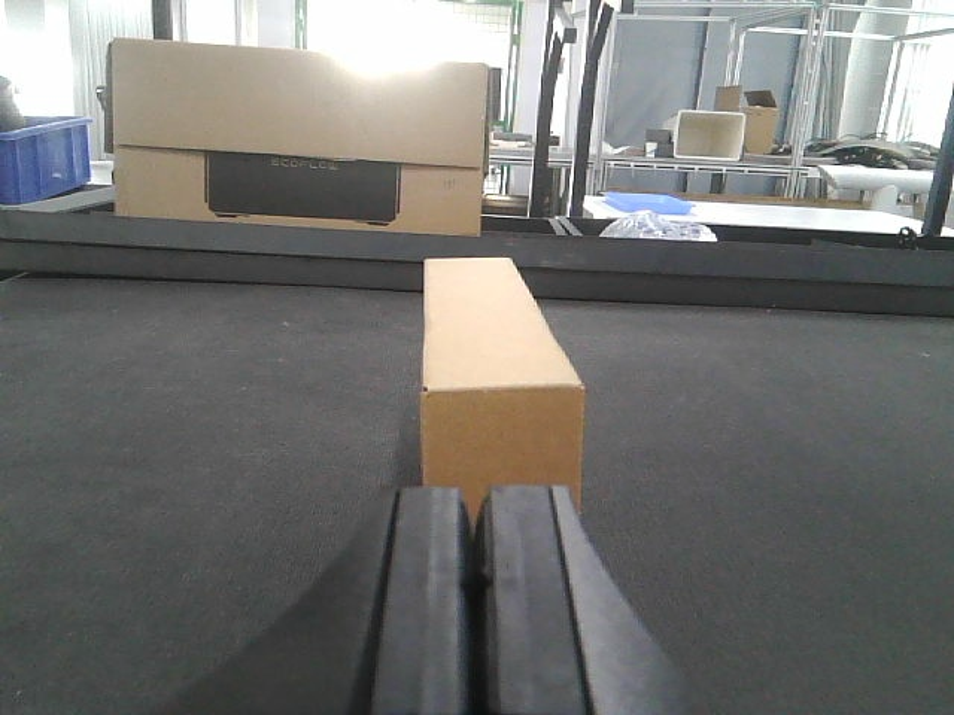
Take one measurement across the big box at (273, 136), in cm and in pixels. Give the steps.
Real size ≈ 53.3 cm
Edge pixels: (113, 127), (486, 148)
Size in pixels = √((486 - 113)² + (148 - 127)²) = 374 px
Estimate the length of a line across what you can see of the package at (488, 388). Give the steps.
Real size ≈ 6.5 cm
Edge pixels: (422, 388), (583, 388)
Size in pixels = 583 - 422 = 161 px
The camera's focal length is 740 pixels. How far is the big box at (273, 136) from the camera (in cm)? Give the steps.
Depth = focal length × real size / size in pixels = 740 × 53.3 / 374 = 105.5 cm
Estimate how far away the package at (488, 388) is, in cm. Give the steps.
Depth = focal length × real size / size in pixels = 740 × 6.5 / 161 = 29.9 cm
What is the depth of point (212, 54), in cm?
101.1
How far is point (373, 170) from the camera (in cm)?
107.6
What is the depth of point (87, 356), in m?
0.672
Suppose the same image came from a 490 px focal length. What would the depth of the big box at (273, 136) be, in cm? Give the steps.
Depth = focal length × real size / size in pixels = 490 × 53.3 / 374 = 69.8 cm
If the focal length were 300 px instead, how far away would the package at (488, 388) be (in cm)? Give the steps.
Depth = focal length × real size / size in pixels = 300 × 6.5 / 161 = 12.1 cm
